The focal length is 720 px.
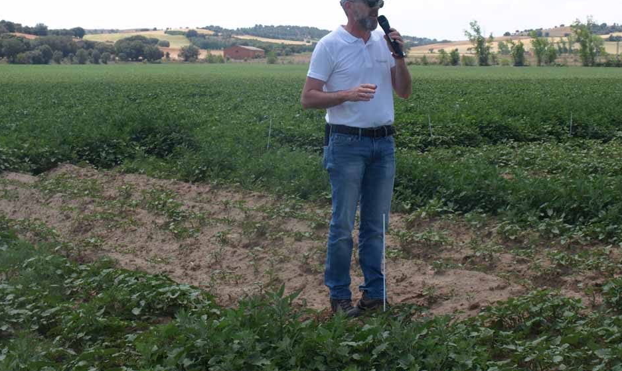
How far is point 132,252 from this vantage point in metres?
7.29

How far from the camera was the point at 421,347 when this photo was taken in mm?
4040

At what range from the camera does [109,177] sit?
11.1m

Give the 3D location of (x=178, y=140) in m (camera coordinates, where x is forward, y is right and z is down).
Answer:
(13.68, -2.51, -0.85)

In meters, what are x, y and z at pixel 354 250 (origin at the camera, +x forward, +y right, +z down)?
(7.12, 0.43, 0.64)

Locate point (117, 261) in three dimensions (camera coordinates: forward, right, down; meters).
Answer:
(6.82, -1.82, 0.71)

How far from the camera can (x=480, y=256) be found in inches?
262

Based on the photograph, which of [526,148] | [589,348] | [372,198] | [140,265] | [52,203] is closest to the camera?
[589,348]

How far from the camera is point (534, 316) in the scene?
476 centimetres

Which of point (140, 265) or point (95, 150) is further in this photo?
point (95, 150)

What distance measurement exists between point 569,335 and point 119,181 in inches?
315

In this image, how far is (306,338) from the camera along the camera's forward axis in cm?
408

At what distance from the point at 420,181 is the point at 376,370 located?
5380 millimetres

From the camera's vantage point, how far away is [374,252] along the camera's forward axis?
16.8 feet

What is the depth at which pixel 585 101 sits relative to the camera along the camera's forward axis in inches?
763

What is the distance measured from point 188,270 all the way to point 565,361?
3711 mm

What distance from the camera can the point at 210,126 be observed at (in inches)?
568

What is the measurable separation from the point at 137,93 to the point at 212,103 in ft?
22.5

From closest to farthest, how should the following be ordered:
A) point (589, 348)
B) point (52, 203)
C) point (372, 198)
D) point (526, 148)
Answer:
point (589, 348), point (372, 198), point (52, 203), point (526, 148)

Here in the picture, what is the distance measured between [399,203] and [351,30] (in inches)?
157

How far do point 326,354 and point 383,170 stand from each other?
149cm

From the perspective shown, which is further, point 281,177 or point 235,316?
point 281,177

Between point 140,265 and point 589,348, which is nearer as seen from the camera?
point 589,348
